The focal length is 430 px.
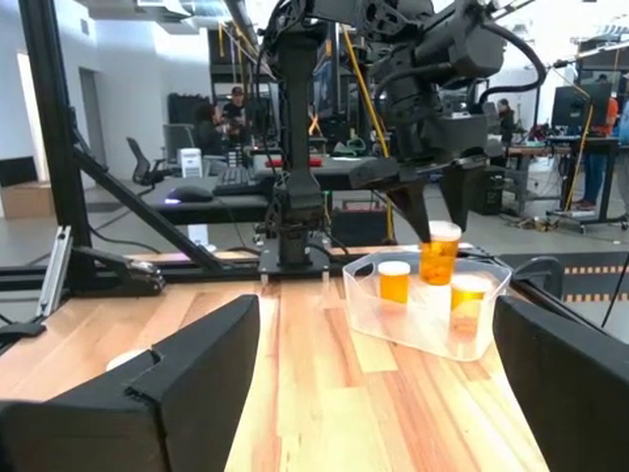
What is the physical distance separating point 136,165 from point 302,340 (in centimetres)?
495.7

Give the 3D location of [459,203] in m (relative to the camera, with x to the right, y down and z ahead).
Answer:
(0.170, -0.038, 0.486)

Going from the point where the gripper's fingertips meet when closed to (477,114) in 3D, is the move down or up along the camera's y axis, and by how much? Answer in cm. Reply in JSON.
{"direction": "up", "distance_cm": 14.1}

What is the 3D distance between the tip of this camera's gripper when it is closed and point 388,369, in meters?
0.400

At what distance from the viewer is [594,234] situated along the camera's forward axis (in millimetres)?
3828

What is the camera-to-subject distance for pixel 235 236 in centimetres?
116.1

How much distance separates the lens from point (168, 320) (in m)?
0.618

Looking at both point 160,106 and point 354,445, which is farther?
point 160,106

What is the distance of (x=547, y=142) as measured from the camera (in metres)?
3.990

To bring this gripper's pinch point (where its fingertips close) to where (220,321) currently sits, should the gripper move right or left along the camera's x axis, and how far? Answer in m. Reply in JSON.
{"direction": "left", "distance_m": 0.037}

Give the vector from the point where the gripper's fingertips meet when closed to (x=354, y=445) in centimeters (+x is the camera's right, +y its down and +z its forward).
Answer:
(1.7, 16.4, 25.9)

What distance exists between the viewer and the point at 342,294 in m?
0.691

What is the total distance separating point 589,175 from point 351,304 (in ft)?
14.316

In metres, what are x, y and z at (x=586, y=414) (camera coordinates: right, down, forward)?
(0.047, 0.031, 0.070)

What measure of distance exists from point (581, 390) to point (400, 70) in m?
0.433

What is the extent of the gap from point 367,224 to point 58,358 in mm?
2292

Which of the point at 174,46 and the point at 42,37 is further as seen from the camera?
the point at 174,46

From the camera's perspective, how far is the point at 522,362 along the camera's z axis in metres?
0.090

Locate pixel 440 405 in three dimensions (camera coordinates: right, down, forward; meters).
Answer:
(0.126, 0.169, 0.412)

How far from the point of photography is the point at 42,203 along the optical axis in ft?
15.044

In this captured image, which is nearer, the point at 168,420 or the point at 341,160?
the point at 168,420

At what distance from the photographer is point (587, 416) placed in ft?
0.228

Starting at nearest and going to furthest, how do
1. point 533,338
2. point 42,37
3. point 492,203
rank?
point 533,338, point 42,37, point 492,203

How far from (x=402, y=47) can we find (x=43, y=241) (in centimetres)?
416.7

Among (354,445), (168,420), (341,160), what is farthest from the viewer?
(341,160)

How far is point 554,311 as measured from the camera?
0.578m

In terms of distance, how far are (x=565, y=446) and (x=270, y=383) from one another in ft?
1.355
